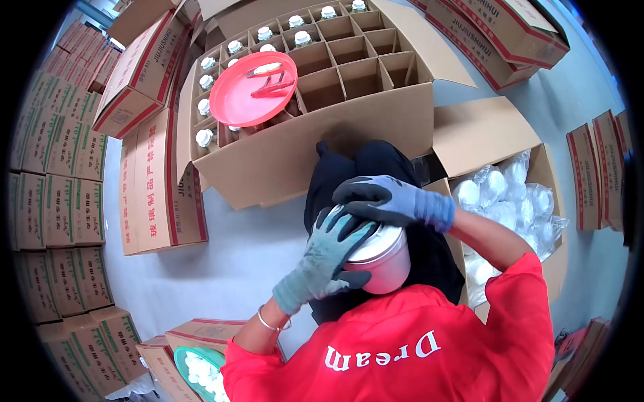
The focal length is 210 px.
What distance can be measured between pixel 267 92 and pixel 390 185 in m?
0.36

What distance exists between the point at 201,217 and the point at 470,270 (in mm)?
1159

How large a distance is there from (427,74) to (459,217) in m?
0.39

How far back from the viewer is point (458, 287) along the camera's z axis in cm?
38.1

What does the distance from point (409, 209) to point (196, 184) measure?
3.291 ft

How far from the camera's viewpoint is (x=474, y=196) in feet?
1.60

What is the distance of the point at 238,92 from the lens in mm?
460

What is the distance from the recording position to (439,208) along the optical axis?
9.91 inches

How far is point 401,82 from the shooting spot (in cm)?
56.2

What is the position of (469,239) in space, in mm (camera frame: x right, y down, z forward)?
(219, 59, 248)

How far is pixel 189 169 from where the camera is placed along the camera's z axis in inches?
34.30

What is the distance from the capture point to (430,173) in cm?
62.7

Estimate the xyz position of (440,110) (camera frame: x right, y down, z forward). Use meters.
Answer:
(0.384, -0.291, 0.547)

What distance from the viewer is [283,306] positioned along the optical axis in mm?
265

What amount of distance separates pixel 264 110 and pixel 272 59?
157 millimetres

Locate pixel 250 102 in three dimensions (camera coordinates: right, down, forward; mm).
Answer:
(-182, -245, 450)

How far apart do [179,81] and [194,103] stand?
0.62 metres

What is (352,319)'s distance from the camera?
36.8 centimetres
